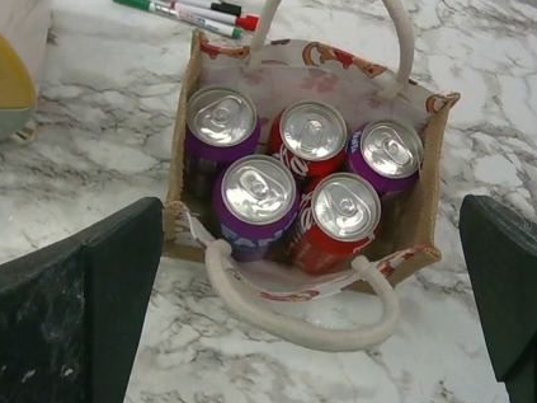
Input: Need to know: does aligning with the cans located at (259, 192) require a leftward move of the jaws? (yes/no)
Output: yes
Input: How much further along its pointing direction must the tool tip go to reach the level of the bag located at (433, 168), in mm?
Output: 140 mm
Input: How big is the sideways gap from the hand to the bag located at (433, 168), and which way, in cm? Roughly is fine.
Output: 8 cm right
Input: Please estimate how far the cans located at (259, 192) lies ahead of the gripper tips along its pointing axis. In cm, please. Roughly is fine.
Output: 12 cm
